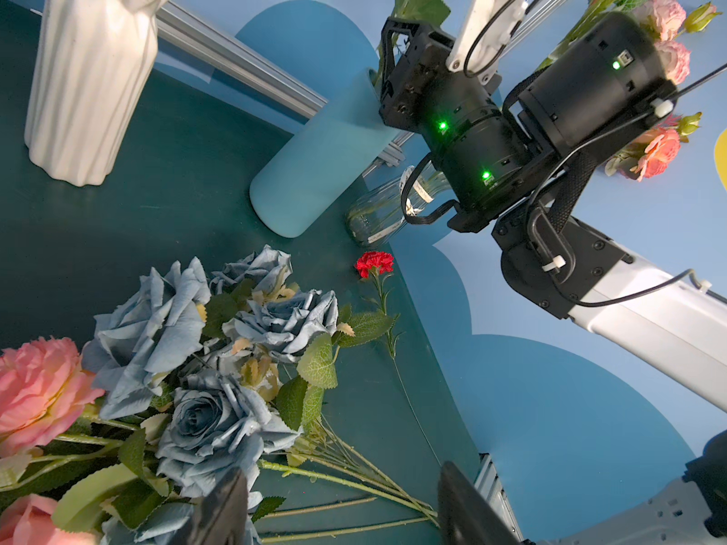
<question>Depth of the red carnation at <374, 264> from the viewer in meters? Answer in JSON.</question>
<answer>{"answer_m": 0.543}</answer>
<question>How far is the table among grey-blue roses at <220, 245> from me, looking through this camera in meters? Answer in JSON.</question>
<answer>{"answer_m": 0.346}</answer>
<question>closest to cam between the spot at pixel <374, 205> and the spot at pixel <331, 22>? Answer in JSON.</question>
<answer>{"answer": "spot at pixel <331, 22>"}</answer>
